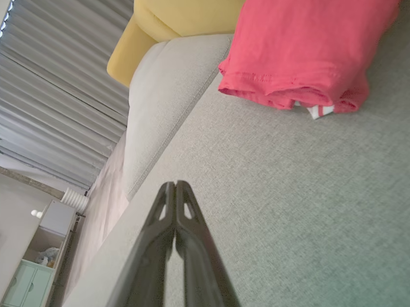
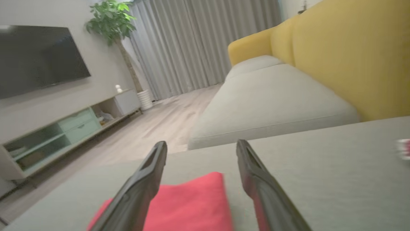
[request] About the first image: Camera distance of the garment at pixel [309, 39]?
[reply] Around 0.17 m
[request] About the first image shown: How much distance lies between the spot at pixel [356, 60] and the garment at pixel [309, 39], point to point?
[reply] Around 0.04 m
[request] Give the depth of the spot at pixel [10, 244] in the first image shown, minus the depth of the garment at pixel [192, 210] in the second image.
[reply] 2.05 m
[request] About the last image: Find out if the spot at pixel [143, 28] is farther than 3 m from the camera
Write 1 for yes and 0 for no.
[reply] 1
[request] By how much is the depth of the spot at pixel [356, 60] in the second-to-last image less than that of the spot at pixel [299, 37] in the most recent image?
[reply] 0.99 m
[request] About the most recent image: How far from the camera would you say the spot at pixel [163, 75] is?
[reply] Around 3.90 m
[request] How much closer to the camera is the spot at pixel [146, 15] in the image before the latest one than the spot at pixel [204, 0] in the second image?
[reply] 1.73 m
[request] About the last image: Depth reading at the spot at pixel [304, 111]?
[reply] Around 0.53 m
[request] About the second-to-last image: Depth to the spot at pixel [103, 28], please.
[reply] Around 3.12 m
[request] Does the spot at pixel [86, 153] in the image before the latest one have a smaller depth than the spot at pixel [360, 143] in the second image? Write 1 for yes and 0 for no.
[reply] 0
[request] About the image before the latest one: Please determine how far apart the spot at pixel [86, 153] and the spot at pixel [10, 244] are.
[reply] Around 1.73 m
